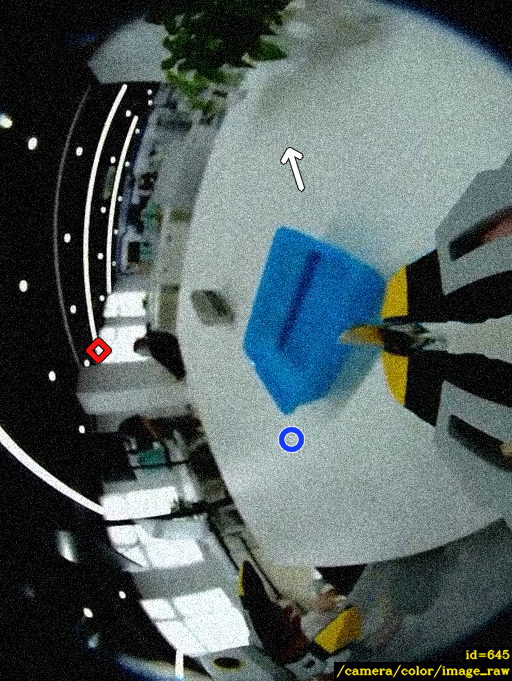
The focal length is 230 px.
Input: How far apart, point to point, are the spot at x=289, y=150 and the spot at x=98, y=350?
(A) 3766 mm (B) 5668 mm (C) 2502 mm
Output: B
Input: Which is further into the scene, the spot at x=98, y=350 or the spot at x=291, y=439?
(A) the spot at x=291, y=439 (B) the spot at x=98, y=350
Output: B
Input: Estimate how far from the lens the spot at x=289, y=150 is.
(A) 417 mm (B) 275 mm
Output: B
